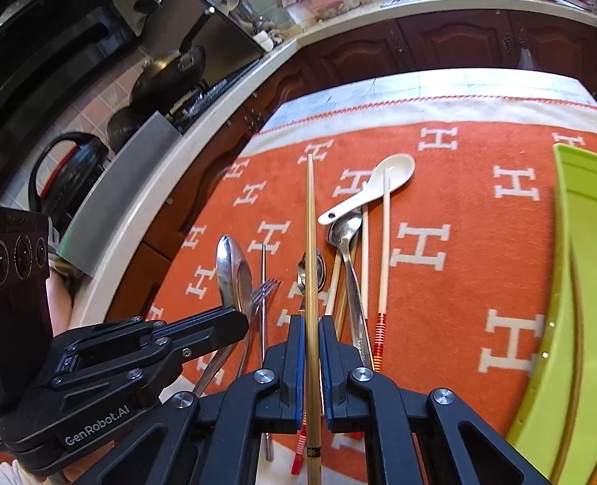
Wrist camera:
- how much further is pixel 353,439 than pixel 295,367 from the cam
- 64 mm.
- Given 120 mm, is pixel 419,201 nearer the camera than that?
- No.
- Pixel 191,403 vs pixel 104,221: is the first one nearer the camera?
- Yes.
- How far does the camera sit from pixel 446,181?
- 224 mm.
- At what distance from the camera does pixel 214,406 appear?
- 64 mm.
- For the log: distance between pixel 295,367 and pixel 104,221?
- 482 mm.
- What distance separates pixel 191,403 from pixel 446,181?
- 263 mm.
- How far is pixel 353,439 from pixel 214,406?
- 133 mm.
